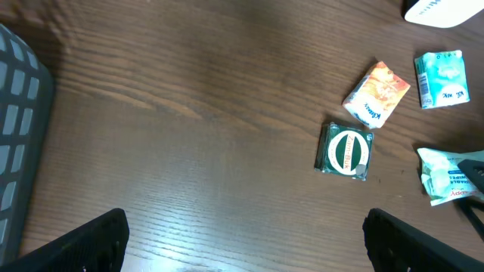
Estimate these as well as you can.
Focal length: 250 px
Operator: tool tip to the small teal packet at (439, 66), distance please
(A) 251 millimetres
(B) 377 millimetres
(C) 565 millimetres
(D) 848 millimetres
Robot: B
